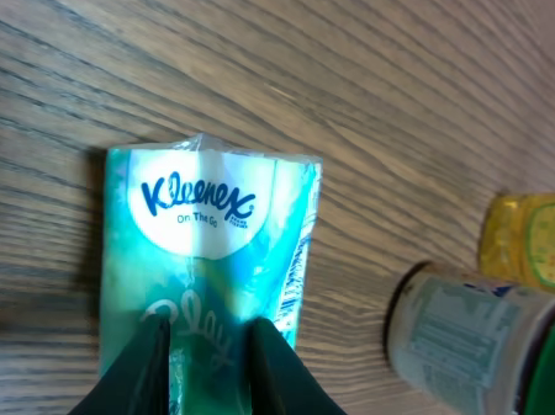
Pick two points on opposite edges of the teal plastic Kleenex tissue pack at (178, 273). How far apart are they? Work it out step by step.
Actual span ~ 5.0 cm
Endpoints: (104, 269), (302, 281)
Span in pixels = sqrt((302 - 104)**2 + (281 - 269)**2) = 198 px
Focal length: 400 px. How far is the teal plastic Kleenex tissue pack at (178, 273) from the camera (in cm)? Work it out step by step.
Depth = focal length * actual span / span in pixels = 400 * 5.0 / 198 = 10.1 cm
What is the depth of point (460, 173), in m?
0.227
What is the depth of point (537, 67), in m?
0.266
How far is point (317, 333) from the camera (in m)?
0.174
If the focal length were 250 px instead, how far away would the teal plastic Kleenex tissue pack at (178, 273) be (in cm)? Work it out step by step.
Depth = focal length * actual span / span in pixels = 250 * 5.0 / 198 = 6.3 cm
